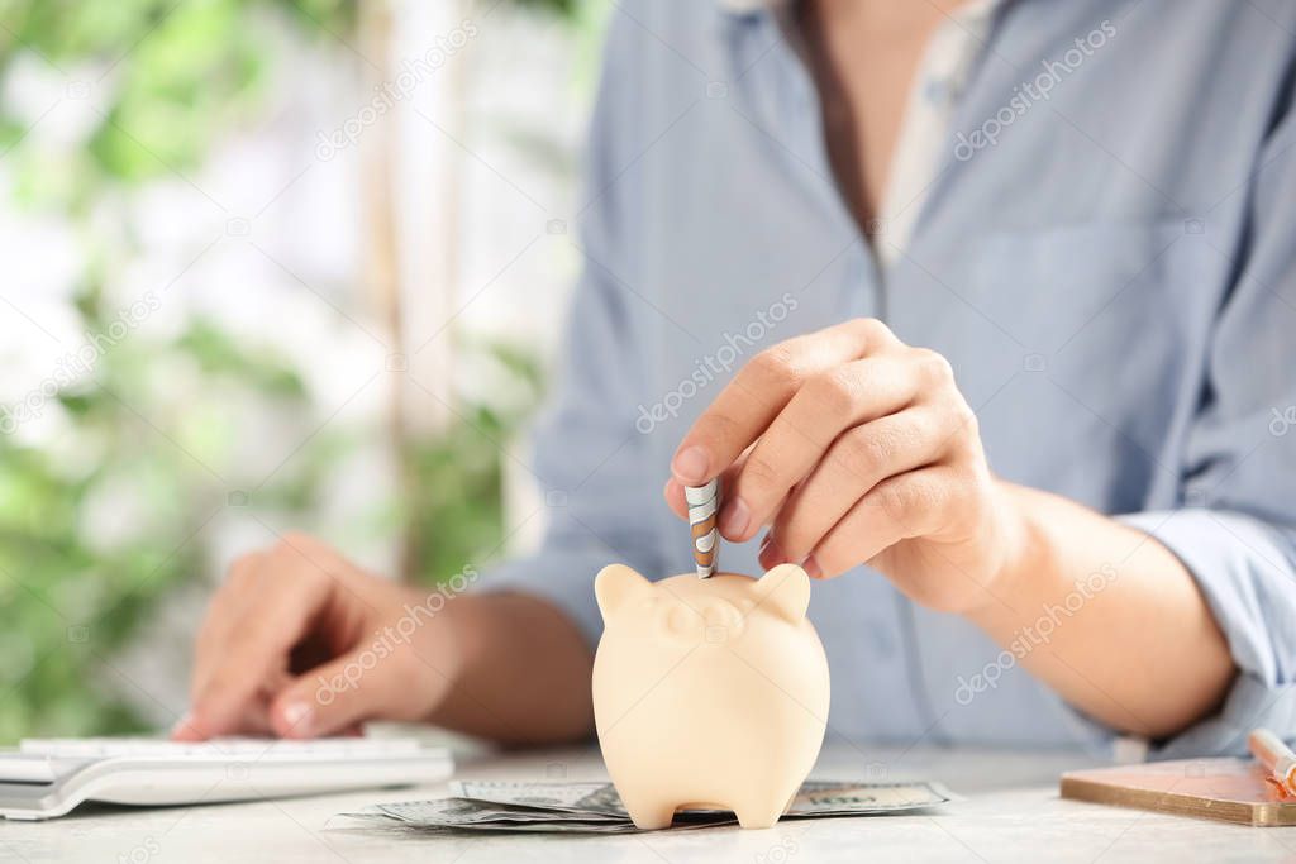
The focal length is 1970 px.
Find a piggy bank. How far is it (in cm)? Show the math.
Position in the image: (708, 693)
Edges: (692, 574), (720, 807)
Size in the image = √((720 - 692)² + (807 - 574)²) = 235 px
Actual size ≈ 9.0 cm
Depth = focal length · actual size / size in the image = 1970 · 9.0 / 235 = 75.4 cm
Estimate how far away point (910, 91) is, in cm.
109.3
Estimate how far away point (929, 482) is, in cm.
76.0
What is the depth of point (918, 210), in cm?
106.1
